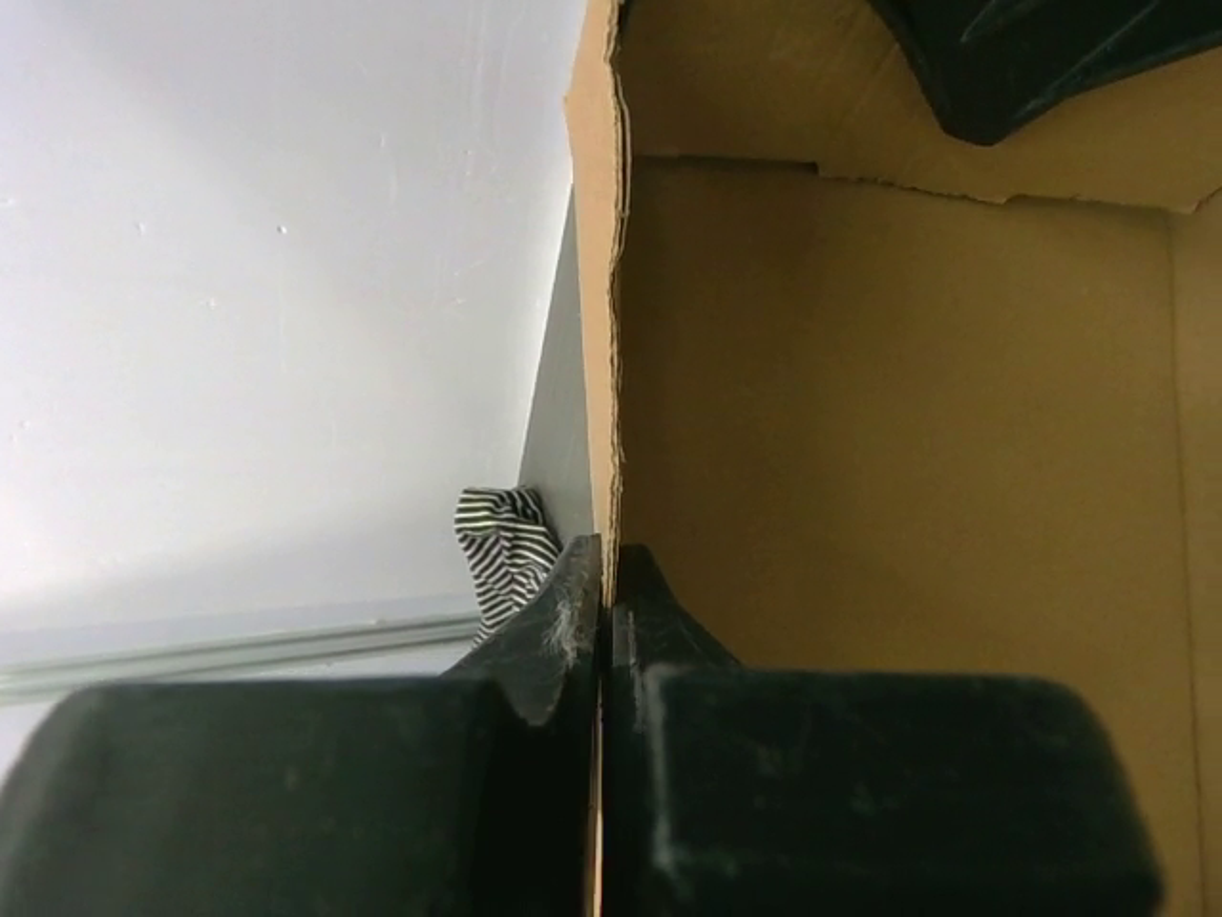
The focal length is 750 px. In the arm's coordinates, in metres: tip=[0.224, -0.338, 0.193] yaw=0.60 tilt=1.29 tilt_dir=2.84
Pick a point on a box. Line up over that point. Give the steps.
Box: at (905, 363)
Where the gripper would land: (911, 528)
Offset right in the picture ≈ -0.004 m
Offset up in the picture ≈ 0.042 m
Picture right, in the arm's axes = (cos(yaw), sin(yaw)) = (cos(0.60), sin(0.60)) = (0.825, 0.565)
Picture up, in the arm's axes = (-sin(yaw), cos(yaw)) = (-0.565, 0.825)
Move = offset right · picture right + offset up · picture up = -0.004 · (0.825, 0.565) + 0.042 · (-0.565, 0.825) = (-0.027, 0.032) m
New position = tip + move = (0.224, -0.338) + (-0.027, 0.032) = (0.197, -0.306) m
Distance to move = √((-0.027)² + 0.032²) = 0.042 m
Lined up before moving (within 0.02 m)? 0.042 ≥ 0.02, so no
